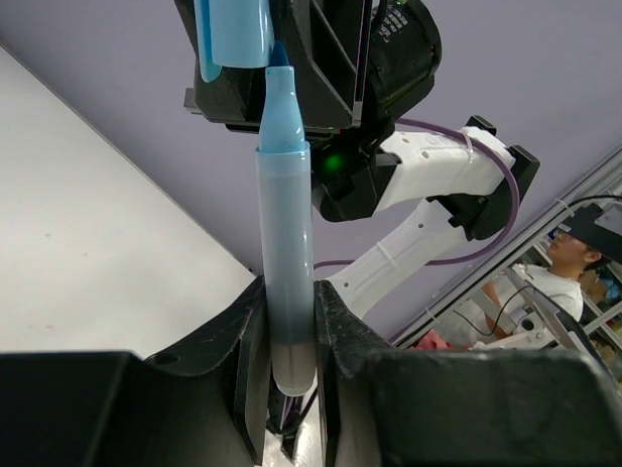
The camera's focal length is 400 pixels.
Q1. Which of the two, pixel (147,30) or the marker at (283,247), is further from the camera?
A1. pixel (147,30)

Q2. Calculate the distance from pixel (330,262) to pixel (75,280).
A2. about 46.9 centimeters

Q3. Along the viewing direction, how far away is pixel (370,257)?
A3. about 50.8 centimeters

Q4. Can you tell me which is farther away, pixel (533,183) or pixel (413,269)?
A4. pixel (533,183)

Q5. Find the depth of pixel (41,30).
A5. about 72.7 centimeters

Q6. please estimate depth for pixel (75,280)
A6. about 42.8 centimeters

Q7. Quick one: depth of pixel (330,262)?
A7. about 79.1 centimeters

